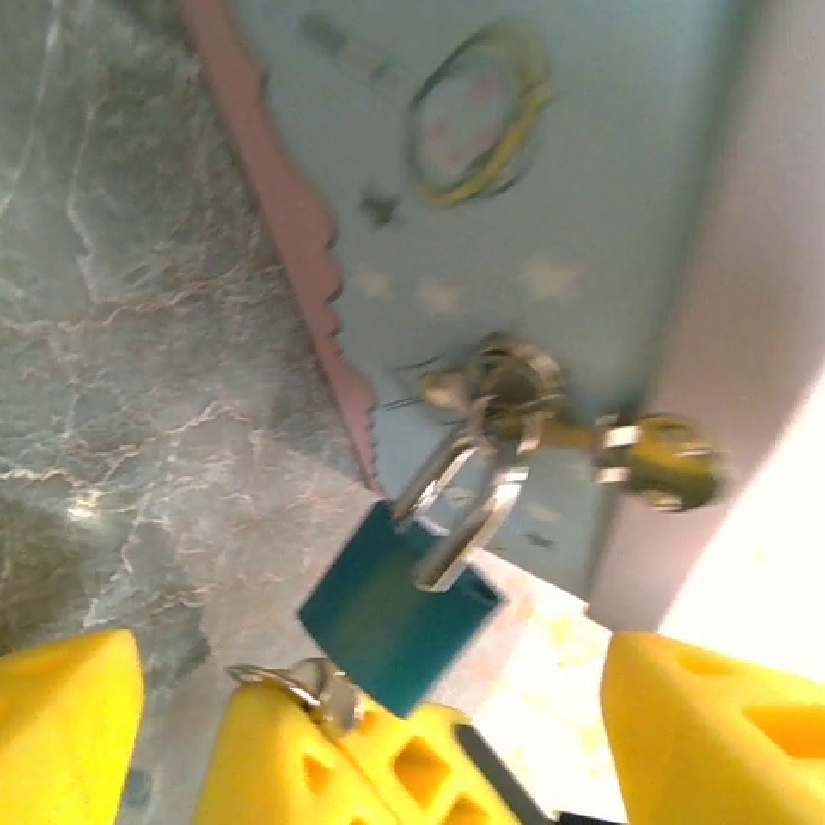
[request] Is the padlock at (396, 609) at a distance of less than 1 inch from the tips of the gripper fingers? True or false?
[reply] True.
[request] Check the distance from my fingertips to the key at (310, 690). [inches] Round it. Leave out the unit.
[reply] 1
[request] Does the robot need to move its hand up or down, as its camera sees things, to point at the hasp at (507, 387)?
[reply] up
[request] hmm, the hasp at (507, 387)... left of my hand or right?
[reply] right
